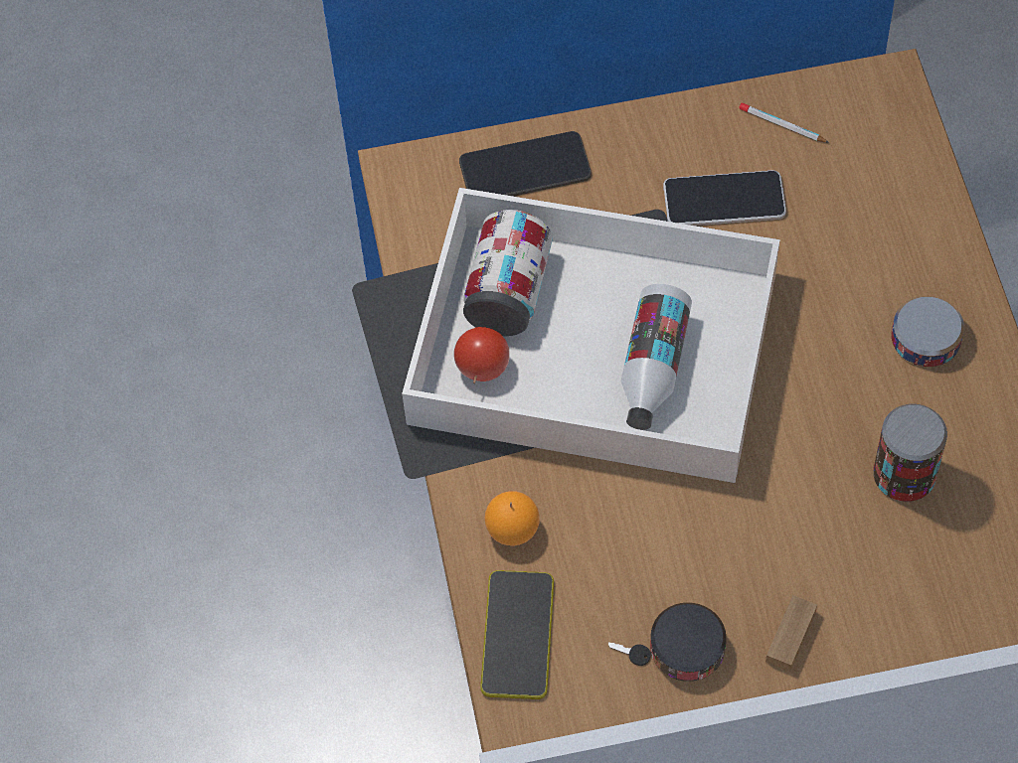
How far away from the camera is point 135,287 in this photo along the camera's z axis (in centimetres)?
378.8

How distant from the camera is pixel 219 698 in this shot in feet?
11.240

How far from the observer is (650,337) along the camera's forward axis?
280.9 cm

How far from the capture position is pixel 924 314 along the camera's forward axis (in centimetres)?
285.0

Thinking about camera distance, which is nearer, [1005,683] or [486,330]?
[1005,683]

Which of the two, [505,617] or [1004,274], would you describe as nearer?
[505,617]

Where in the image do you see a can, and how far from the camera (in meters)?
(688, 641), 2.645 meters

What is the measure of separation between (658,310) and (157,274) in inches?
48.36

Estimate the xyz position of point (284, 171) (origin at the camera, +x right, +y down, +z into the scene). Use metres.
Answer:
(-0.370, -0.347, 3.893)

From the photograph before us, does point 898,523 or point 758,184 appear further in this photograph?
point 758,184

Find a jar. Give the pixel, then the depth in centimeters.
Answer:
[507,271], 283.4 centimeters

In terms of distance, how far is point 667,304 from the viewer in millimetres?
2832

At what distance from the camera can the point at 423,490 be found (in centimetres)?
358.7

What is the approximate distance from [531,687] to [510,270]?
0.513m

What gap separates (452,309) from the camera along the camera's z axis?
9.557 ft

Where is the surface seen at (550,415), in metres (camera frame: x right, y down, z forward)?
(0.048, 0.040, 2.750)

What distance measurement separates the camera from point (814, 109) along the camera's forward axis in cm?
305.2

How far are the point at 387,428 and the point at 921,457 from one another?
3.849 feet

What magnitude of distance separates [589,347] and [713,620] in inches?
15.94
